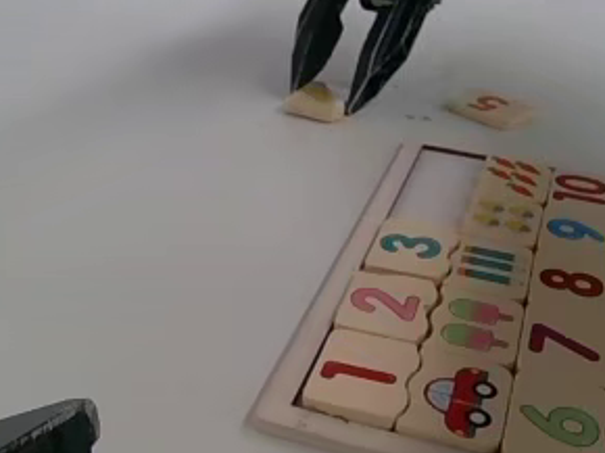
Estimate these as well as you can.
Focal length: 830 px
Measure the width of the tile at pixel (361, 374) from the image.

Approximately 2.8 centimeters.

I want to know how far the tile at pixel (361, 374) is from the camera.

Approximately 24.0 centimeters.

